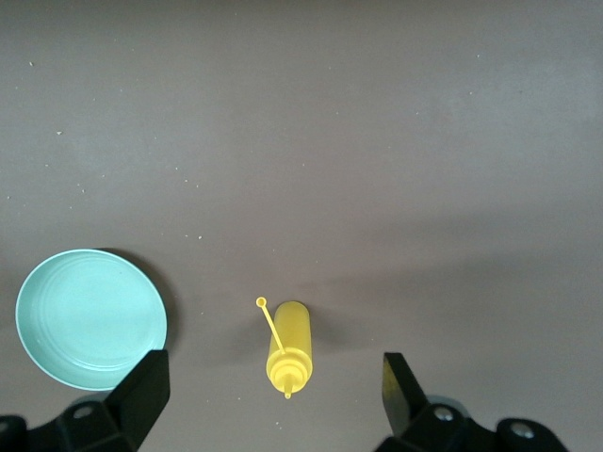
claw tip to the yellow squeeze bottle located at [287, 347] distance: 8.7 inches
